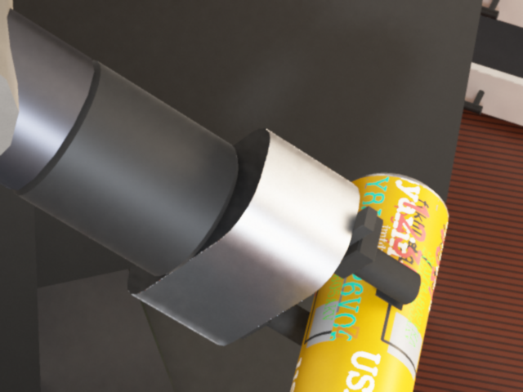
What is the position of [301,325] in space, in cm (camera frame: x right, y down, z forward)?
(1.9, 6.0, 95.5)

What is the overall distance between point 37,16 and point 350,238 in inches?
10.15

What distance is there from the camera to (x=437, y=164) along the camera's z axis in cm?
125.6

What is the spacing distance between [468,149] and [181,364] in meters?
1.28

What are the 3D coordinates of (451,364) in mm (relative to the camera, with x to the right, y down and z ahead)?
(212, 188, 2294)

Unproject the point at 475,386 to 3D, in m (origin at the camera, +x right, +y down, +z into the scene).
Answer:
(0.236, 0.211, 2.274)

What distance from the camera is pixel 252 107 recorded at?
116.5 centimetres

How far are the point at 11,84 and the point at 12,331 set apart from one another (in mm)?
396

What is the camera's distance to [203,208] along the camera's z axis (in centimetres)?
87.4

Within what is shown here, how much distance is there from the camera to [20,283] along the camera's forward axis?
1170 millimetres

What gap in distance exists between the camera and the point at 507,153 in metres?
2.52

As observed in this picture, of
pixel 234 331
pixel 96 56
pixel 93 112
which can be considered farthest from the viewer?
pixel 96 56

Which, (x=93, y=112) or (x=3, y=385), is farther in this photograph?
(x=3, y=385)

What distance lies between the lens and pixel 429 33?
1.17m

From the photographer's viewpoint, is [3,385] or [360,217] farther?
[3,385]

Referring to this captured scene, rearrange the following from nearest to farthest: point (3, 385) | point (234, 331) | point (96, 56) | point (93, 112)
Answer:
point (93, 112), point (234, 331), point (96, 56), point (3, 385)

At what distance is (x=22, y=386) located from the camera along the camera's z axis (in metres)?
1.24

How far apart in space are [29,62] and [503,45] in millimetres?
1840

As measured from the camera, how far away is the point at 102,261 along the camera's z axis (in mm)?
1221

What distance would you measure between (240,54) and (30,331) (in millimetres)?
213

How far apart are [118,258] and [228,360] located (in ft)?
0.40

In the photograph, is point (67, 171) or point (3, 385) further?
point (3, 385)

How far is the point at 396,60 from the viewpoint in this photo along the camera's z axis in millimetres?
1176
